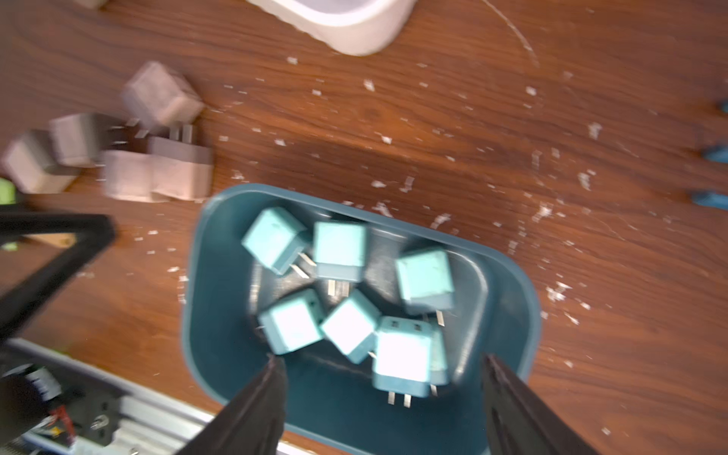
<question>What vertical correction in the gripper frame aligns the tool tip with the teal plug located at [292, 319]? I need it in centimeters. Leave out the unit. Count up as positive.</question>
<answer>-7.6</answer>
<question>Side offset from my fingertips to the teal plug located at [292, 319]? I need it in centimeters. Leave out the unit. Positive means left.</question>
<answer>7.2</answer>
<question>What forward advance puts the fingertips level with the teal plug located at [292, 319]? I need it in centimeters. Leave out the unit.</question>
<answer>10.1</answer>
